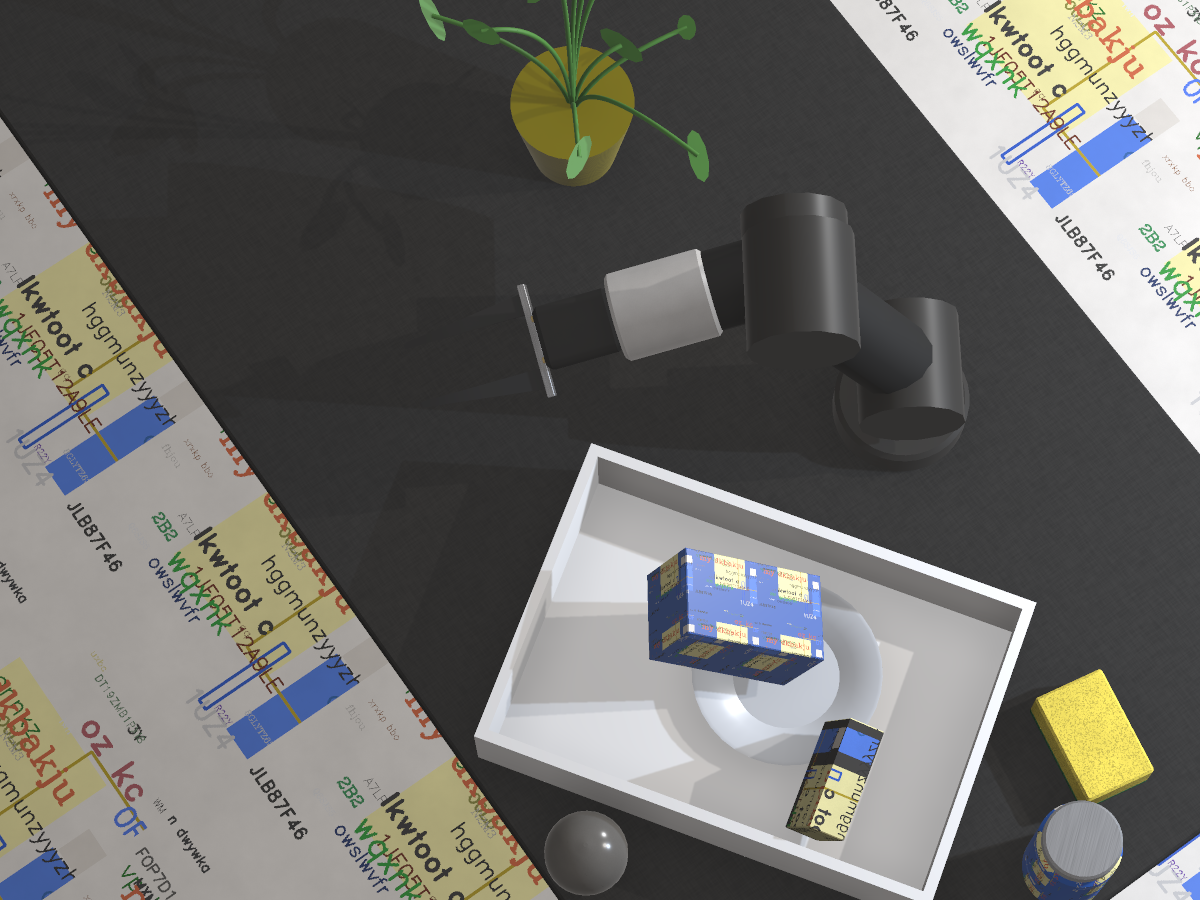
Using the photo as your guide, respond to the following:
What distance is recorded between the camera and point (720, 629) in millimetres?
2467

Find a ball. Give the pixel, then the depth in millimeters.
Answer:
(586, 853), 2470 millimeters

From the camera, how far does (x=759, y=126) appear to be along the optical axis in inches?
107.63

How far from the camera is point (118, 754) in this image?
3231 millimetres

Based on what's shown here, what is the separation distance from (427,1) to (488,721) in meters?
0.584

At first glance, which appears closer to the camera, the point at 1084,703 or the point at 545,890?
the point at 1084,703

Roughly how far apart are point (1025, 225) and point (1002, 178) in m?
0.059

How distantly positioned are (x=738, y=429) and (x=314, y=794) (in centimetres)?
78.9

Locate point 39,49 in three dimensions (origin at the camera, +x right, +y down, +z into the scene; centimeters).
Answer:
(-49.0, -35.0, 276.2)

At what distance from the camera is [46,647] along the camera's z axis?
10.717 ft

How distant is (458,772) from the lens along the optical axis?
10.570ft

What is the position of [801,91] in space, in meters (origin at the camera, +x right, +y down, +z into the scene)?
(0.175, -0.311, 2.744)

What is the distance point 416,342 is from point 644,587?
11.00 inches

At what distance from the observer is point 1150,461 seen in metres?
2.636

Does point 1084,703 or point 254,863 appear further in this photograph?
point 254,863

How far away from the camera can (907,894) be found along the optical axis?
2.449m

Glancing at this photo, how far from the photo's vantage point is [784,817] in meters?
2.542

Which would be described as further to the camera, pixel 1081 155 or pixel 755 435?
pixel 1081 155
